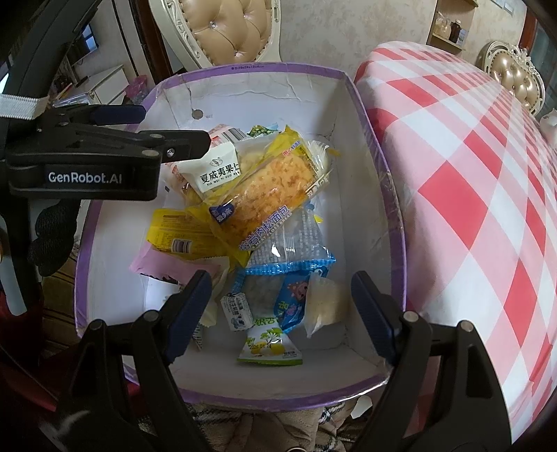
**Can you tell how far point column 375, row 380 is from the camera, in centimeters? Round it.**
9 cm.

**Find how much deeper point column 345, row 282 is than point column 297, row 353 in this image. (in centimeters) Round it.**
5 cm.

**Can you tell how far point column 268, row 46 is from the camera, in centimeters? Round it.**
58 cm.

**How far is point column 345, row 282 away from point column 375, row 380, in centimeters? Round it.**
12 cm.

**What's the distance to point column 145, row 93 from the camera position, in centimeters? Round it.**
141 cm.

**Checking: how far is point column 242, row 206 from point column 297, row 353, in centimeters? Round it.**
14 cm.

